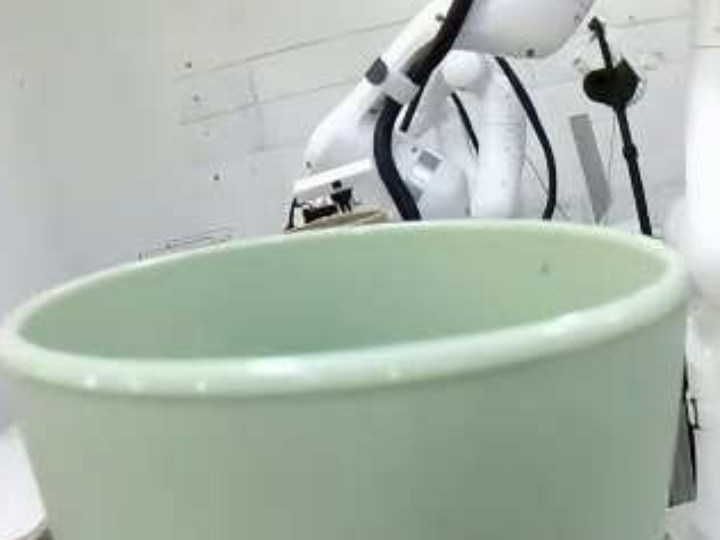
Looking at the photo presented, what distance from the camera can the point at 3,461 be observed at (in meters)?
1.476

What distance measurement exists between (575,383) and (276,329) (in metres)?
0.070

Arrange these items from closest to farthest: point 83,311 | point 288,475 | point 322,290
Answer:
1. point 288,475
2. point 83,311
3. point 322,290

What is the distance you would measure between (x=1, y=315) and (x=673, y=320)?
2.990 meters

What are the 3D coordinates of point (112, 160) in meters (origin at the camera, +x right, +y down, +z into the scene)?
(-1.079, -0.500, 3.528)

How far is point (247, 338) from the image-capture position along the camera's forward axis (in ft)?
0.406

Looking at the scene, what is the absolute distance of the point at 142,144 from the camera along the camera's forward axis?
11.582 ft

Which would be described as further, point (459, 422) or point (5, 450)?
point (5, 450)

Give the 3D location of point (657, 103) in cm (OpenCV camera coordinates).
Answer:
(134.0, -77.4, 354.6)

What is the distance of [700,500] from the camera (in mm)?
837

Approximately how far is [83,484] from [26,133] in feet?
11.785

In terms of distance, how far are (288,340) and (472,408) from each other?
0.070 m

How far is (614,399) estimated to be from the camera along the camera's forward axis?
0.067 metres

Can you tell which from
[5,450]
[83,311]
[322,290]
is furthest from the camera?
[5,450]

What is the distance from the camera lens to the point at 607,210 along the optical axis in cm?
330.9

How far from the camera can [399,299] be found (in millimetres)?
130

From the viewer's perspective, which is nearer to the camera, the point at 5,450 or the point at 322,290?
the point at 322,290

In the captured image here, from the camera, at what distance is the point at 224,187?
358.5 cm

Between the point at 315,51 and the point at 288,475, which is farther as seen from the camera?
the point at 315,51

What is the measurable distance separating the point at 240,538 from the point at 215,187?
141.59 inches

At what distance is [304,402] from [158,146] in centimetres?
363.1

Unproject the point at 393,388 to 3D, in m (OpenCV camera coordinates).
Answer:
(0.002, 0.008, 0.058)

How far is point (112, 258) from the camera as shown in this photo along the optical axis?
11.724 feet
